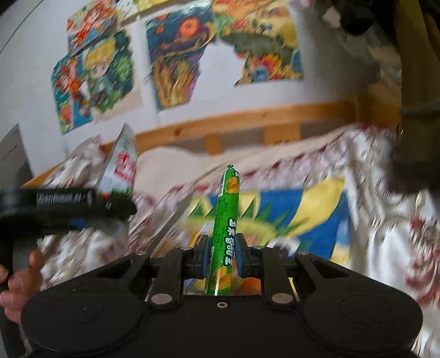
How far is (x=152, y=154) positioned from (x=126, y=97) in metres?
0.282

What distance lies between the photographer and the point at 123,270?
0.075 meters

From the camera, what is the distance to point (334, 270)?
70 mm

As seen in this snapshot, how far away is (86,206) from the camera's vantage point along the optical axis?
12.5 cm

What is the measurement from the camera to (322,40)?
1.652ft

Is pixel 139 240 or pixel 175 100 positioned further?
pixel 175 100

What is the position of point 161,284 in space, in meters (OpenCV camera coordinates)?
(-0.021, 0.032, 0.064)

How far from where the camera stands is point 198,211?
0.493m

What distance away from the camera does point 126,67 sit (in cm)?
62.0

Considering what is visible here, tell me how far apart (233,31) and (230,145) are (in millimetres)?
406

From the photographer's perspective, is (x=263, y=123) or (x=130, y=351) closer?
(x=130, y=351)

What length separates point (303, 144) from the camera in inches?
21.61

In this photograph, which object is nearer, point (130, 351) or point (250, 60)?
point (130, 351)

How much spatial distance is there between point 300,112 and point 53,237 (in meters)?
0.780

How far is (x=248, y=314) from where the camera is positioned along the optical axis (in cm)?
5.1

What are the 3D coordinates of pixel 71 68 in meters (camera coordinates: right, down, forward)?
(-0.692, -0.555, 0.619)

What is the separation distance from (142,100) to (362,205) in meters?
0.760
